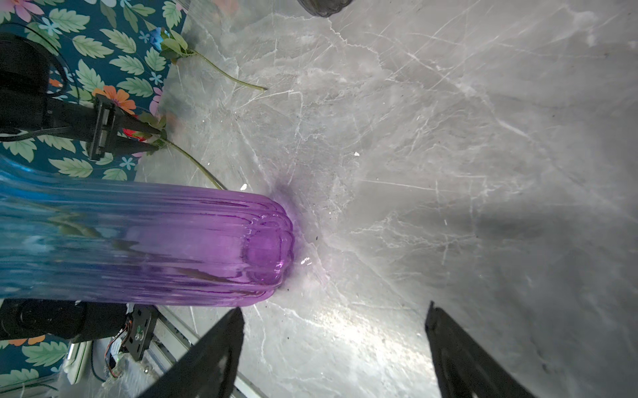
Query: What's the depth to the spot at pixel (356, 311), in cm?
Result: Approx. 18.6 cm
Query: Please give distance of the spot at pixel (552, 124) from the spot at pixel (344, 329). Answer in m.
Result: Approx. 0.203 m
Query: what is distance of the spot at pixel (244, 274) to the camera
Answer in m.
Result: Approx. 0.192 m
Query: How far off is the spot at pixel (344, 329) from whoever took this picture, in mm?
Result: Approx. 188 mm
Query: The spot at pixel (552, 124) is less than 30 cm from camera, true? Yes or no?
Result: Yes
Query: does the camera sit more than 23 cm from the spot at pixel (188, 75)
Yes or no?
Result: Yes
